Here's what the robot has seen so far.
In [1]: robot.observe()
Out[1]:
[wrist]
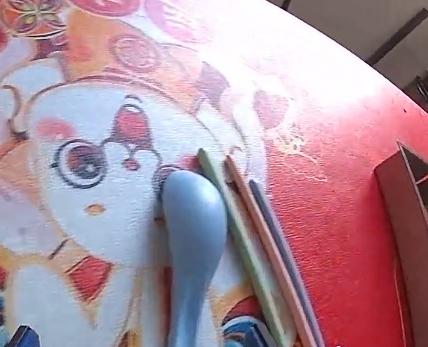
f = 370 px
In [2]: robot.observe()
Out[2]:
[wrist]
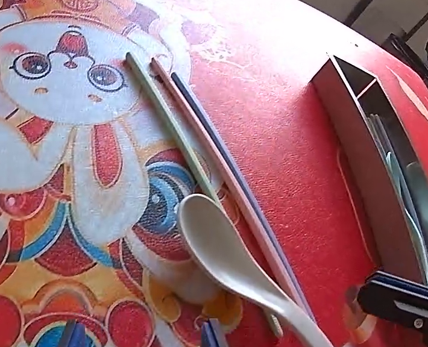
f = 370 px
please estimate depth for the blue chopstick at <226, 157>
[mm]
roughly 254 millimetres
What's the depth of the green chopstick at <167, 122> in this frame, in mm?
roughly 252 millimetres
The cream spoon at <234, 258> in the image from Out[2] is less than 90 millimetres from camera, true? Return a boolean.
false
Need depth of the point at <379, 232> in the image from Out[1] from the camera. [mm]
roughly 309 millimetres
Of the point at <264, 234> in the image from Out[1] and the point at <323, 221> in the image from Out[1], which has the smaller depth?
the point at <264, 234> in the image from Out[1]
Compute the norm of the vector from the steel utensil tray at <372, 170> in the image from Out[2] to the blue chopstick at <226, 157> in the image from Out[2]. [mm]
roughly 149 millimetres
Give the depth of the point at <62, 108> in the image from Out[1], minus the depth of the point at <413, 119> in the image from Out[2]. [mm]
-357 millimetres
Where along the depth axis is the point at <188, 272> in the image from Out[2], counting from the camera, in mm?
roughly 198 millimetres
